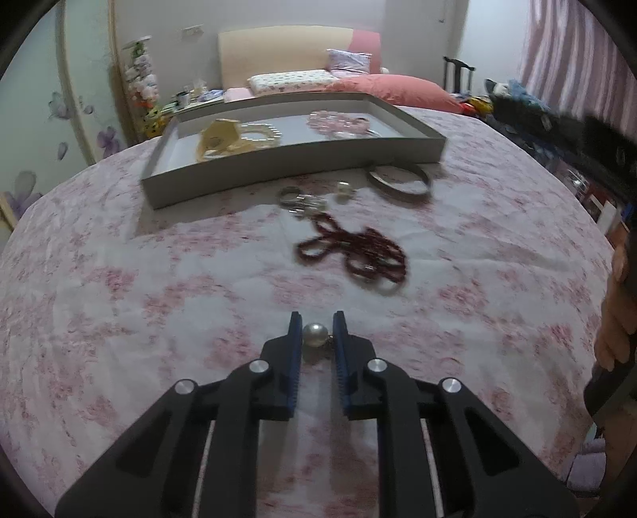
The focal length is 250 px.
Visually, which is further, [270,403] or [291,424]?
[291,424]

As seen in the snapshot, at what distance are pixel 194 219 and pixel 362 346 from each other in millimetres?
162

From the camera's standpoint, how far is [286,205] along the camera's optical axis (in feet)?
0.627

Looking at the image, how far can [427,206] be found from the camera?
0.200m

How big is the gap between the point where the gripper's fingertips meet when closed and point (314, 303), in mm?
12

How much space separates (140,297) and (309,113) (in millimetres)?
350

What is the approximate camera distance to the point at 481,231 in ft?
0.601

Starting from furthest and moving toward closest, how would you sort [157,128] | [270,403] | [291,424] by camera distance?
1. [157,128]
2. [291,424]
3. [270,403]

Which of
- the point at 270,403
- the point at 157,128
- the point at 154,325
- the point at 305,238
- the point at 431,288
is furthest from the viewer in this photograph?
the point at 157,128

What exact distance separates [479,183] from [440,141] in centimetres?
7.1

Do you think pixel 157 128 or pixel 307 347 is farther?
pixel 157 128

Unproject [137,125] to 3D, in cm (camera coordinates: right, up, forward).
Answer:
(-152.3, 113.5, 140.2)

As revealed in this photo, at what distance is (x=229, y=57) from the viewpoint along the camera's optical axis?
136.5 centimetres

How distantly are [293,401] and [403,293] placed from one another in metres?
0.099

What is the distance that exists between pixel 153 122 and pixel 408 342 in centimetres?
215.6

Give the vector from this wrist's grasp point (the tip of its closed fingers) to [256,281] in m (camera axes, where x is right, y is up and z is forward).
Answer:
(-0.037, 0.022, 0.015)

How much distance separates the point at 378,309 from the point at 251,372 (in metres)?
0.085

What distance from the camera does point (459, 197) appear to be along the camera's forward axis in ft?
0.704

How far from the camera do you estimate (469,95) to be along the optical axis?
1.689 metres

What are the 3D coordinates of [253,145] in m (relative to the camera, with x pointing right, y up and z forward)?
(-0.067, 0.118, 0.227)

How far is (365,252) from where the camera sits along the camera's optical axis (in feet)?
0.517

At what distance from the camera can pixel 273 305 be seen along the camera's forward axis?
13.6 centimetres

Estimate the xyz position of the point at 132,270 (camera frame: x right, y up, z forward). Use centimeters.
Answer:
(-13.9, -0.8, 14.5)

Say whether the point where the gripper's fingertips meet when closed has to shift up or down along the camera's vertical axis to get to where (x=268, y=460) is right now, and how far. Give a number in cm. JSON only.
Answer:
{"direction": "down", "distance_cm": 5.7}

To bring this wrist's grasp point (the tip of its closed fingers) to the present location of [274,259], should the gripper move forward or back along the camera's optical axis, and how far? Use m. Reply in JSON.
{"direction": "forward", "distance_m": 0.025}

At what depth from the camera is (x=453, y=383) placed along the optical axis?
0.203 ft

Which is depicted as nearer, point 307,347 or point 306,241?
point 307,347
